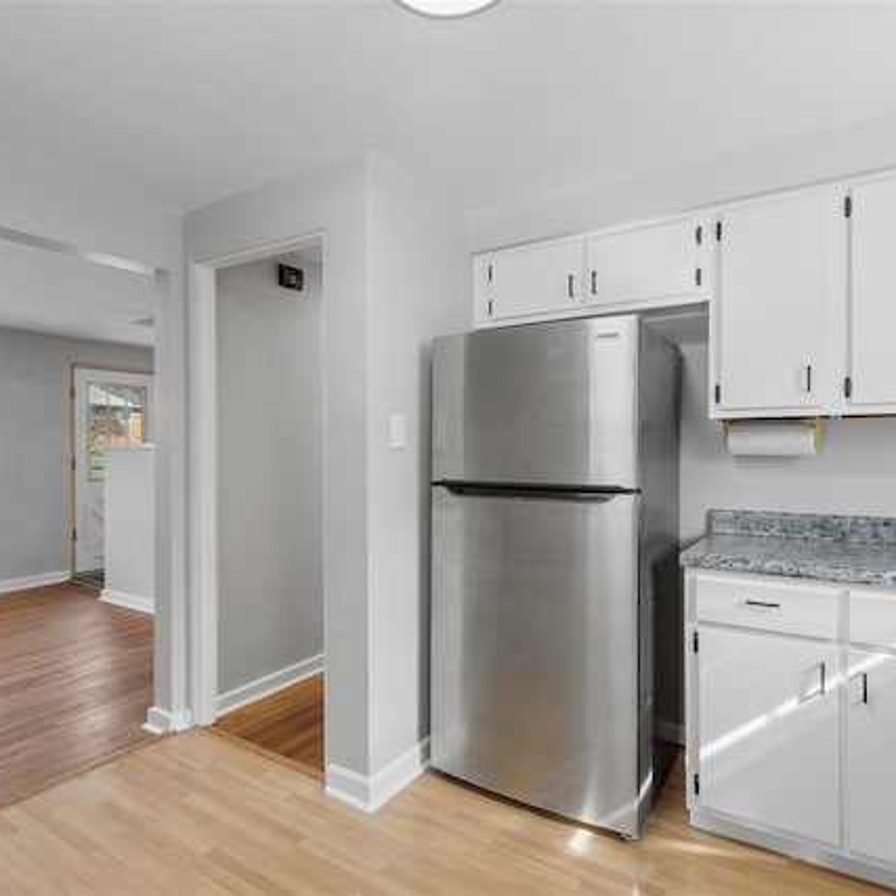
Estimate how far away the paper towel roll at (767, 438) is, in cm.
226.6
